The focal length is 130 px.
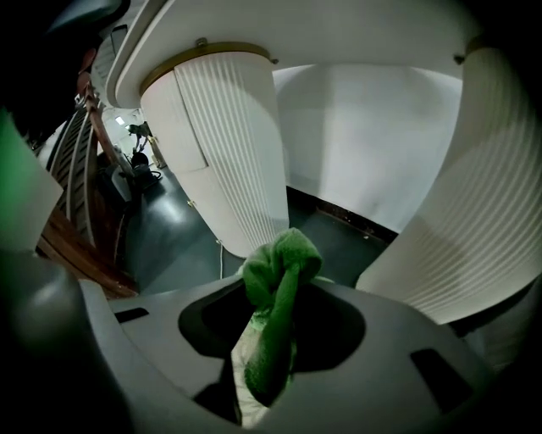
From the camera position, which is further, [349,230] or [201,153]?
[349,230]

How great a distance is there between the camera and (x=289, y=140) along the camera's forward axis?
2.021 ft

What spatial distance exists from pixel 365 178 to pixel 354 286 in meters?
0.46

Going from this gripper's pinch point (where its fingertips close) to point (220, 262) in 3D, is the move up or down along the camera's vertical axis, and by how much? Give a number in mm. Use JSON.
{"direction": "down", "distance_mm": 191}

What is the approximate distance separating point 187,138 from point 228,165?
0.11 m

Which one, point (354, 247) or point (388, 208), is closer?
point (388, 208)

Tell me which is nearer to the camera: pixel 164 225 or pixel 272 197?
pixel 272 197

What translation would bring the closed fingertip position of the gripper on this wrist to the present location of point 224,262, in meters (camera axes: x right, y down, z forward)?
(-0.234, 0.188, 0.493)

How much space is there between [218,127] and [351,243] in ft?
2.30

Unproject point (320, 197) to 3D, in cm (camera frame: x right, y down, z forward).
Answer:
(27.4, -9.4, 70.7)

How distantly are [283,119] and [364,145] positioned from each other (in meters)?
0.40

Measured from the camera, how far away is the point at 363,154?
42.3 centimetres

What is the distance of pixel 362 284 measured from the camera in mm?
372

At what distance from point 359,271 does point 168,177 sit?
2613mm

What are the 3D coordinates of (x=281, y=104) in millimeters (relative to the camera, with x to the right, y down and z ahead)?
(42, -528, 506)

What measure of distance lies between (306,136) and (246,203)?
0.44 metres

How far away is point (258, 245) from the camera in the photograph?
1.732 ft

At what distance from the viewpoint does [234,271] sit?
21.95 inches

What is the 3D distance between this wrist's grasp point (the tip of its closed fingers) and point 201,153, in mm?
276

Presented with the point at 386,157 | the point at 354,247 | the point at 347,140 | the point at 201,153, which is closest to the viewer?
the point at 201,153

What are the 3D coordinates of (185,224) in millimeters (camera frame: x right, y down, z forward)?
(-654, 75, 856)

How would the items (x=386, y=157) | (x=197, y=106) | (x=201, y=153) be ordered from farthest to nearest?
(x=386, y=157), (x=201, y=153), (x=197, y=106)

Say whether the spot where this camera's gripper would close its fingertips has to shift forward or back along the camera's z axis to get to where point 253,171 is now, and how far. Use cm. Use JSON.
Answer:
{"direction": "forward", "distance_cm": 22.4}

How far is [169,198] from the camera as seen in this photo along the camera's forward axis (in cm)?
119.8

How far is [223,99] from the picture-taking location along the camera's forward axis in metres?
0.19

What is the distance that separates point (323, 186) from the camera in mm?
648

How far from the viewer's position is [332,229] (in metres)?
0.65
